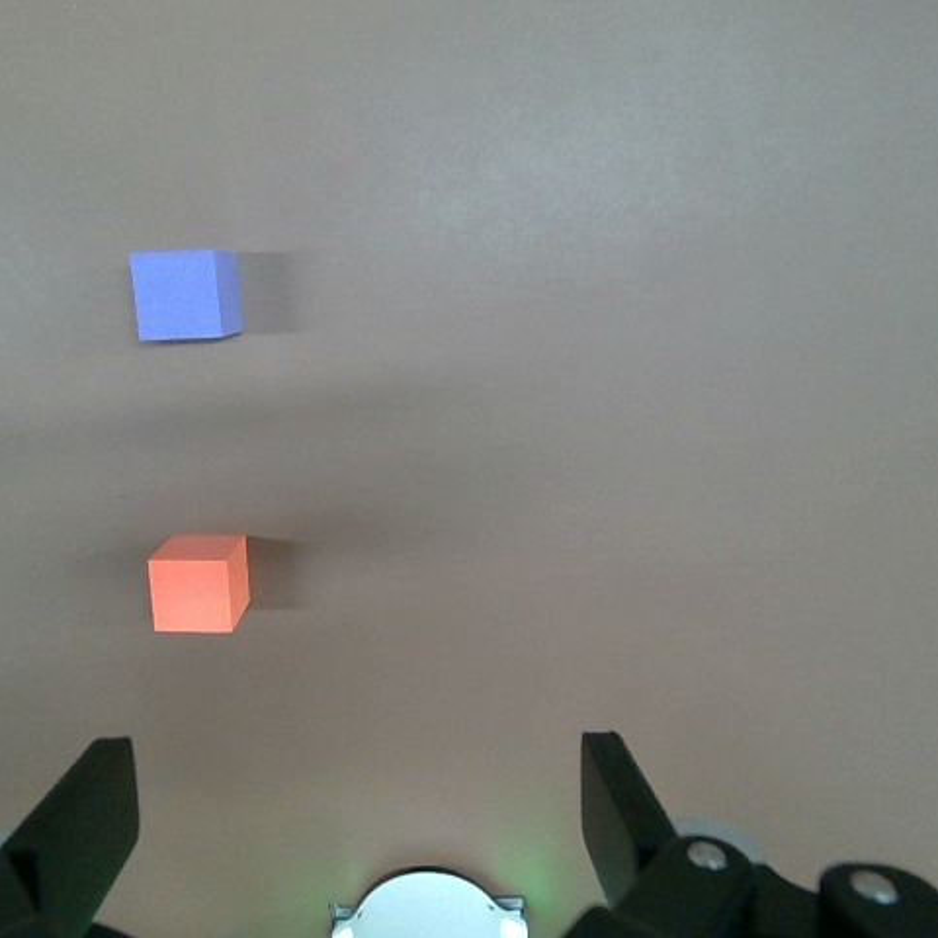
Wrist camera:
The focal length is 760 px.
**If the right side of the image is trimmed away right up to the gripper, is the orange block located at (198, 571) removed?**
no

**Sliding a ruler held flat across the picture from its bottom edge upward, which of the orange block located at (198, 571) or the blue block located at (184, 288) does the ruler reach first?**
the orange block

